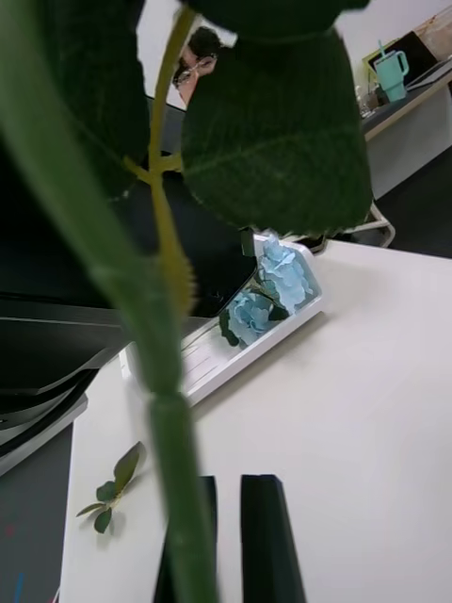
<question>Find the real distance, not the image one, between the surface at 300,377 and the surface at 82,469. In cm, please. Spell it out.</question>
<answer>forty-two centimetres</answer>
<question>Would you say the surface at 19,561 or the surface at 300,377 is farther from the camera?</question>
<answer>the surface at 19,561</answer>
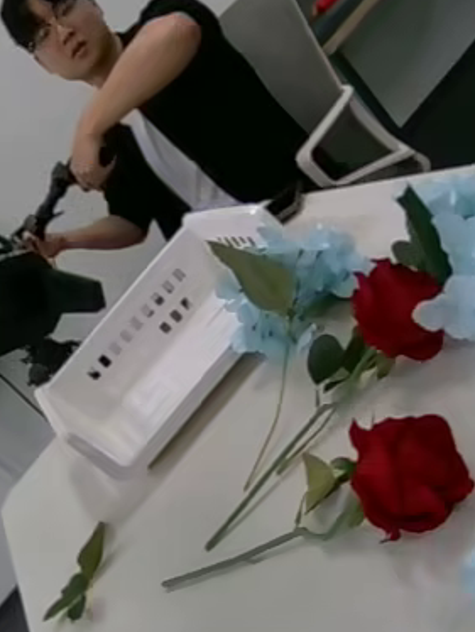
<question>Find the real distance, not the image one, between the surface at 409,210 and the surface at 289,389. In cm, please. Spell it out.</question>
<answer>twenty-five centimetres</answer>
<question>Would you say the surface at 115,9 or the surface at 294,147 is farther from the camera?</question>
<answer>the surface at 115,9</answer>
